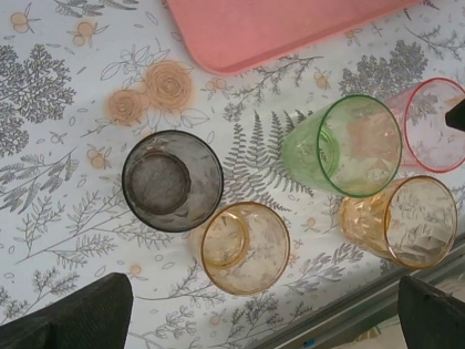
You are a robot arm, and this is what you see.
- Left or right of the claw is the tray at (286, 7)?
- Pretty sure it's right.
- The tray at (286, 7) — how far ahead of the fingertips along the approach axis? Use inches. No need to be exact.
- 14 in more.
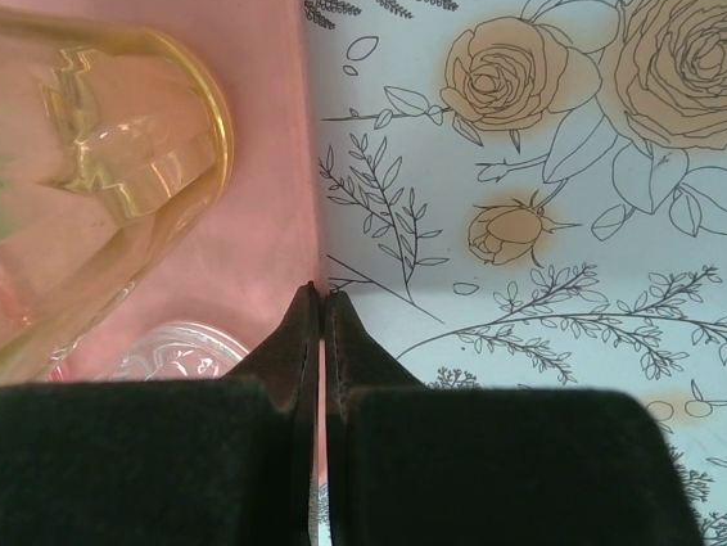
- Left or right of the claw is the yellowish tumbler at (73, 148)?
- Pretty sure it's left.
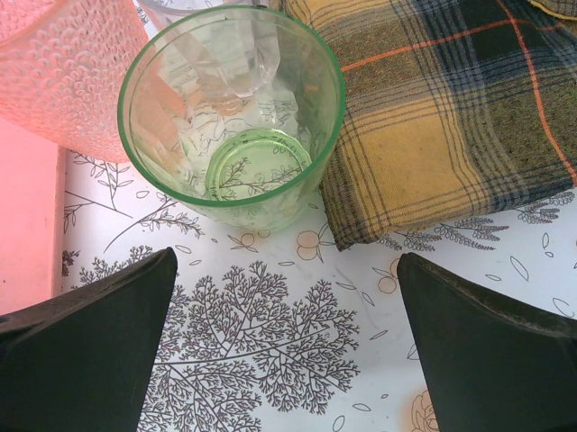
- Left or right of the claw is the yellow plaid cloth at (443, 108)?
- Pretty sure it's right.
